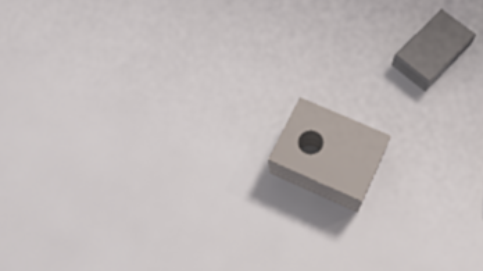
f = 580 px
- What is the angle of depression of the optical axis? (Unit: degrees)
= 68
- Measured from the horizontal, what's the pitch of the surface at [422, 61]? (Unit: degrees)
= 0
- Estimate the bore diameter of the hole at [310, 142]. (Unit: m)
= 0.02
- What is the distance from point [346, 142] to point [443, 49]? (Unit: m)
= 0.11
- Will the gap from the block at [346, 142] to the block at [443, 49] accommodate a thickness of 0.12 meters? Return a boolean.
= False
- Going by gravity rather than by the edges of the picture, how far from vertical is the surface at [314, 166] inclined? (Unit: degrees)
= 90
